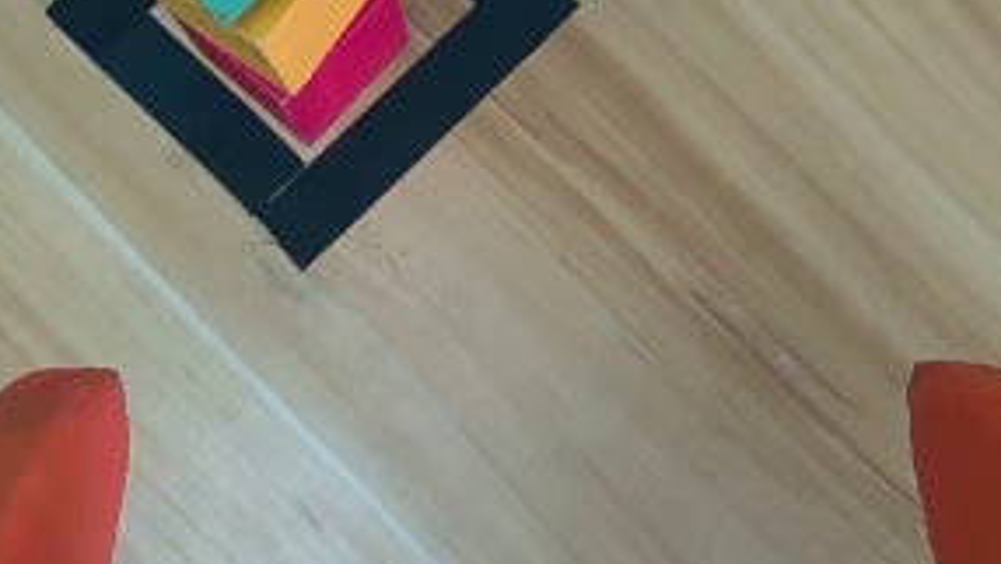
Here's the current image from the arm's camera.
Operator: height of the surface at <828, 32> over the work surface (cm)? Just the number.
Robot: 0.0
